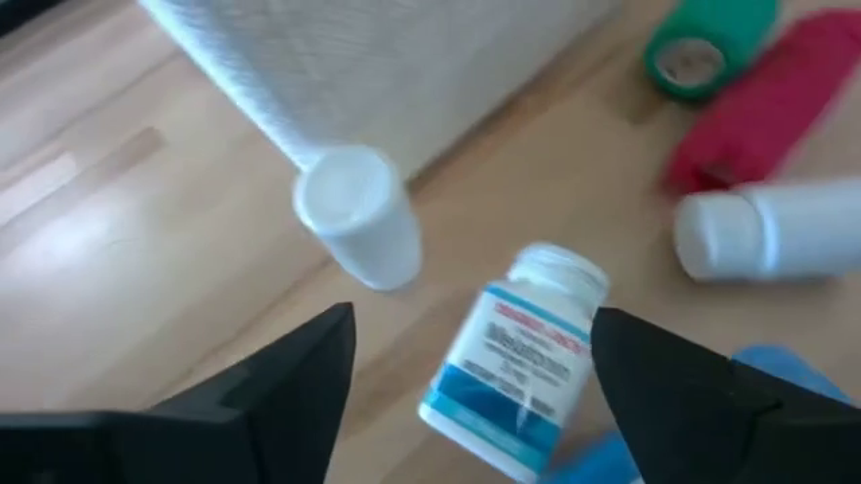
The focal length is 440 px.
Prompt: What is the blue-labelled pill bottle at pixel (x=518, y=356)'s position relative to the fingertips, in the tool frame? Measure in mm. Roughly is fine. Answer in JSON. Positive means right and down and forward.
Response: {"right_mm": 20, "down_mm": 36, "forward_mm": 38}

Prompt: You're looking through the wrist camera. How would you move to aim straight at the small white bottle at pixel (x=357, y=215)? Measure in mm. Roughly is fine. Answer in JSON. Positive means right and down.
Response: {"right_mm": -36, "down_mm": -15}

Prompt: i need the depth for the small white bottle at pixel (x=357, y=215)
Measure in mm. Roughly is fine. Answer in JSON.
Response: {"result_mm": 145}

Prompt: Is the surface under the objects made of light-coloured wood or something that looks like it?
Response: Yes, the surface looks like light-coloured wood.

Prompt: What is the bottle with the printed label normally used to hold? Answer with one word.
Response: Pills

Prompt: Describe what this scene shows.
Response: A dark two-fingered gripper is held above a light wooden surface, with a white bottle bearing a blue and white label between its fingers. Other white containers lie around it, along with green, red and blue objects toward the right. A grey, fabric-like item is at the top.

